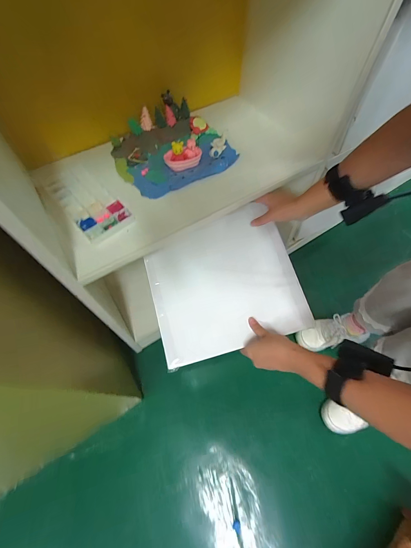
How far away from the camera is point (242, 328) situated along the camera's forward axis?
0.511m

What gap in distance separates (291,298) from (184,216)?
0.275 meters

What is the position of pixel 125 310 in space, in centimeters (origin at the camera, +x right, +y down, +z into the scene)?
(-22.5, 10.4, 71.3)

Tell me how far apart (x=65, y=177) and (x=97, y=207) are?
0.114 meters

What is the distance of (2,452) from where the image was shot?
628 mm

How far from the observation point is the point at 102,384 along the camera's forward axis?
2.194 feet

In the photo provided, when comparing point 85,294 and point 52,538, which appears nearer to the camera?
point 85,294

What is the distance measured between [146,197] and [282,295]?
34.6cm

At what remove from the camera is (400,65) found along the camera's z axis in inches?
21.50

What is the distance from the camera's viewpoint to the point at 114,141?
0.560 metres

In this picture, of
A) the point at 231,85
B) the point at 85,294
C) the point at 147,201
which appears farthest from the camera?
the point at 231,85

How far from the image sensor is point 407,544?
2.082 ft

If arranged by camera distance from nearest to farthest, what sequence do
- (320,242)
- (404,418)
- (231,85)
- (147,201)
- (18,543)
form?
(404,418)
(147,201)
(18,543)
(231,85)
(320,242)

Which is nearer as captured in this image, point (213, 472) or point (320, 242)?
point (213, 472)

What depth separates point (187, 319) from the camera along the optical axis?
506 mm

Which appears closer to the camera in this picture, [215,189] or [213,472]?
[215,189]

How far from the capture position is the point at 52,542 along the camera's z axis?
62.4cm

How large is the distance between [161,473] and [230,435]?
22.2 centimetres

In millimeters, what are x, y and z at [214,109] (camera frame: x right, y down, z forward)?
(23, -426, 658)

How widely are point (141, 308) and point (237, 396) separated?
1.459 ft

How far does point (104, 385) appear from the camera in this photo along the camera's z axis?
675mm

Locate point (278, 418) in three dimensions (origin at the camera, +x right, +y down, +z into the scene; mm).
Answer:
(238, 476, 834)

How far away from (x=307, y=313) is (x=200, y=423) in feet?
1.719
